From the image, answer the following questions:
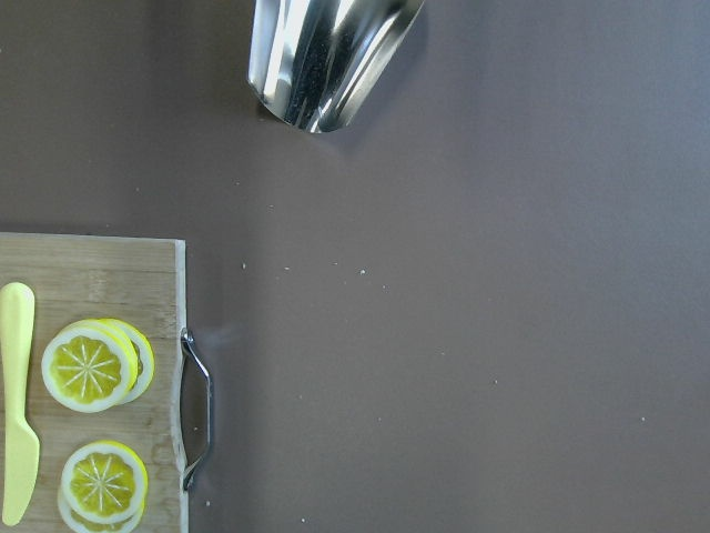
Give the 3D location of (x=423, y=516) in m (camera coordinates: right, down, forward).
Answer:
(0.049, 0.183, 0.373)

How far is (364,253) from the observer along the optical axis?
34.8 cm

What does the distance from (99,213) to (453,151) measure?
9.46 inches

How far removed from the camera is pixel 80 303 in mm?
336

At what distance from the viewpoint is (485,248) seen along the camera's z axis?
0.35 m

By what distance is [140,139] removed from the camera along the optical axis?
1.111 feet

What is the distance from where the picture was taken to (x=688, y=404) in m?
0.36

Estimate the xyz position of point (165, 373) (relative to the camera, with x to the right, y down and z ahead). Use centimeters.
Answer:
(-12.8, 7.3, 34.4)

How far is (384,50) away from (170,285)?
200mm

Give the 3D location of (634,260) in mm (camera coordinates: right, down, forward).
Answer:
(189, -3, 348)

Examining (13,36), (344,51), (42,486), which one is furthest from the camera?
(42,486)

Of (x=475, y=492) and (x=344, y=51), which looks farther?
(x=475, y=492)

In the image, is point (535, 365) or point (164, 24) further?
point (535, 365)

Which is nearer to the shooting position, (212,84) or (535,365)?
(212,84)

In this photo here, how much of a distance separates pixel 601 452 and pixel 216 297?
0.29 meters

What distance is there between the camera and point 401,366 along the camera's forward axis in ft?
1.18

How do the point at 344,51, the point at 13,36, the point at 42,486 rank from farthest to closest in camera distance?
the point at 42,486
the point at 13,36
the point at 344,51

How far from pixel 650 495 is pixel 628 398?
77mm

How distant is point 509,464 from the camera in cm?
36.8

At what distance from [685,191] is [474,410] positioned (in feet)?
0.67

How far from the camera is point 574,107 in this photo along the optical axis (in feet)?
1.10

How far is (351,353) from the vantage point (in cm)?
35.7

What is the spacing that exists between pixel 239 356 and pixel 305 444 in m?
0.08
